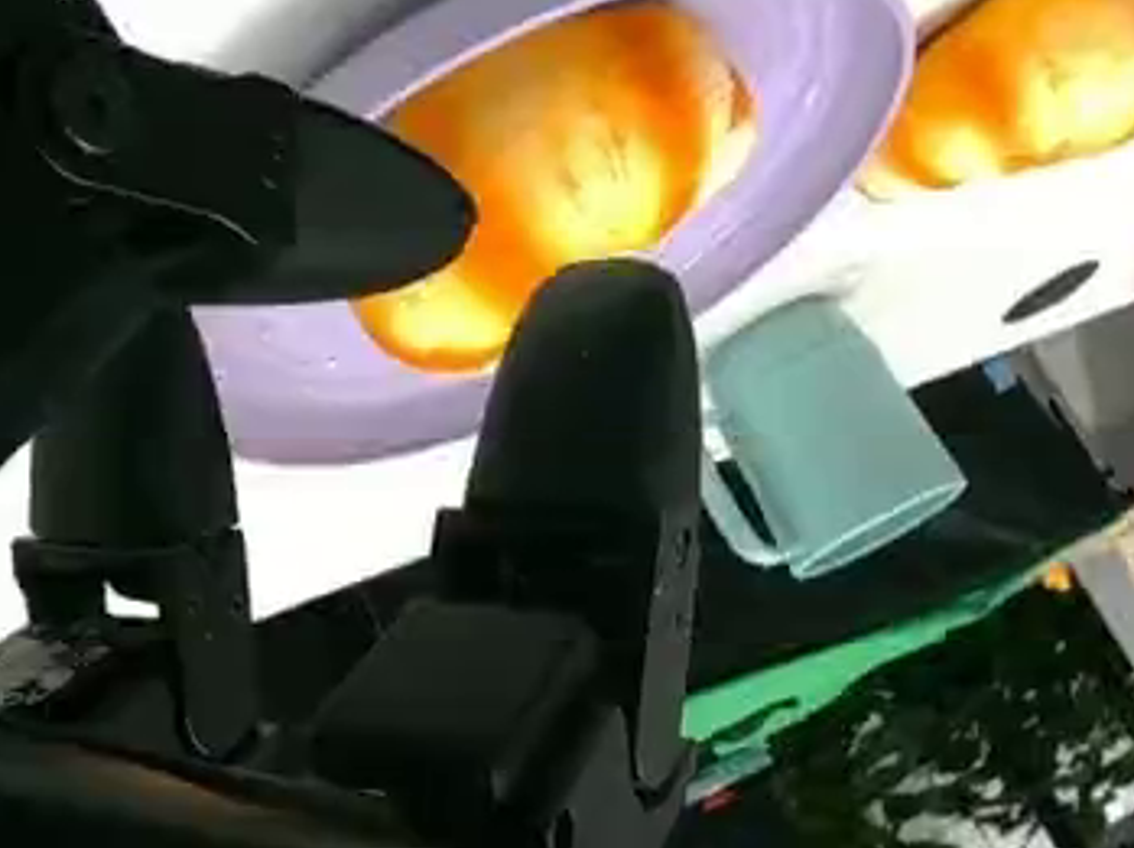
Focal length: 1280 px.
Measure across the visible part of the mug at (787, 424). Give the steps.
Physical size ≈ 10.8 cm
Endpoints: (730, 340), (873, 549)
Apparent size = √((873 - 730)² + (549 - 340)²) = 253 px
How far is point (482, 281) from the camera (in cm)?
25.8
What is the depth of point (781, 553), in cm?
50.3
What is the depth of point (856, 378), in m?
0.501
